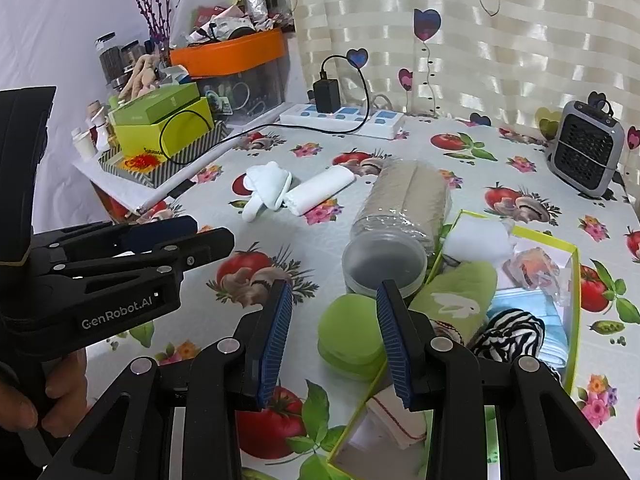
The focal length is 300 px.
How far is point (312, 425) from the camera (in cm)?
18.7
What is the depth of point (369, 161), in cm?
46.6
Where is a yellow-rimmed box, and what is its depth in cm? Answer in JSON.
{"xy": [363, 453], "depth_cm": 16.4}
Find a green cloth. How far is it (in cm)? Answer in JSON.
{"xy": [458, 298], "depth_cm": 19.9}
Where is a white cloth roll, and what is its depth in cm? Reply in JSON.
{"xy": [310, 193], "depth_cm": 38.4}
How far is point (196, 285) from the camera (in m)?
0.308
